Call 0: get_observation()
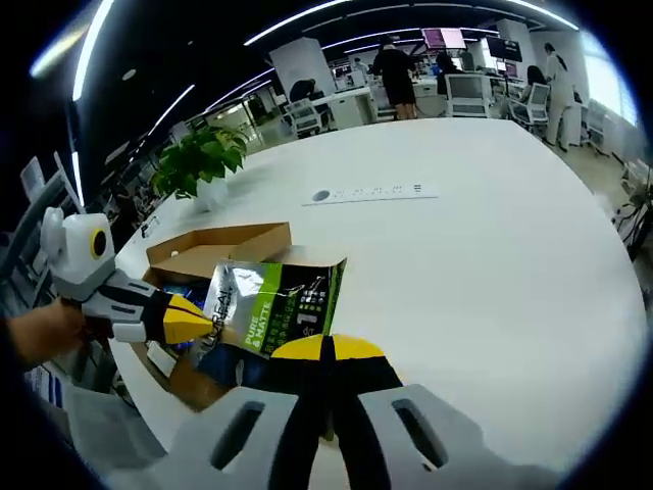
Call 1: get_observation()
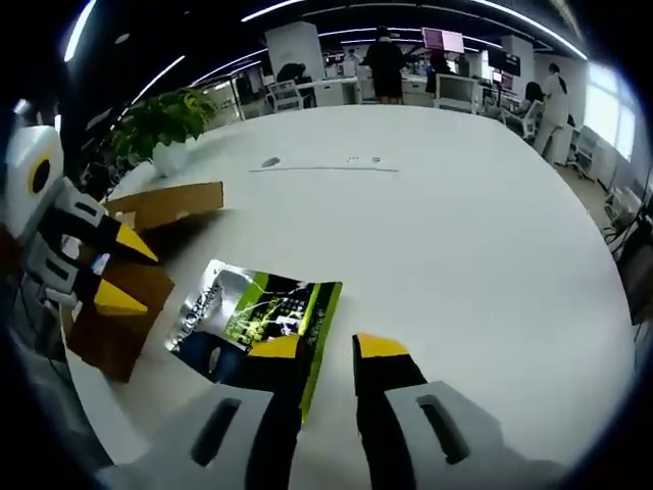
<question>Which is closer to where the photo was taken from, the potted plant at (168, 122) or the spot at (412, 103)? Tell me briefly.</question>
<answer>The potted plant at (168, 122) is nearer.</answer>
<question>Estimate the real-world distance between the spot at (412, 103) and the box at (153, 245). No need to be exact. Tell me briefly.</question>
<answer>Somewhere around 289cm.</answer>
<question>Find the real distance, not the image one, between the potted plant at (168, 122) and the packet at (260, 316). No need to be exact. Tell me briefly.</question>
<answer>Close to 65cm.</answer>
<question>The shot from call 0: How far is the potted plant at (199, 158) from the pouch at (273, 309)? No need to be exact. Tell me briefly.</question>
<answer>Approximately 62cm.</answer>
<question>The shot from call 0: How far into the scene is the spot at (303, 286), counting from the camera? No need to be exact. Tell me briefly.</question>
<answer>I'd say 16cm.</answer>
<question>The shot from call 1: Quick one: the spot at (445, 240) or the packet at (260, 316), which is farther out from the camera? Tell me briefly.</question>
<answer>The spot at (445, 240) is the more distant one.</answer>
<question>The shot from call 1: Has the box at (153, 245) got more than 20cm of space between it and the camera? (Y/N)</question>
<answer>Y</answer>
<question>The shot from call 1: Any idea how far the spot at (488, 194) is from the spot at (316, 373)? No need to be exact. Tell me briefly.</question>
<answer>That's roughly 32cm.</answer>
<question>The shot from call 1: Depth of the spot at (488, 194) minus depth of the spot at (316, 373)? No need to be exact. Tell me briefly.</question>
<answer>The spot at (488, 194) is 11cm farther back.</answer>
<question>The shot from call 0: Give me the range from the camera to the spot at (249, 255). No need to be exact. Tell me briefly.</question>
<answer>That's 26cm.</answer>
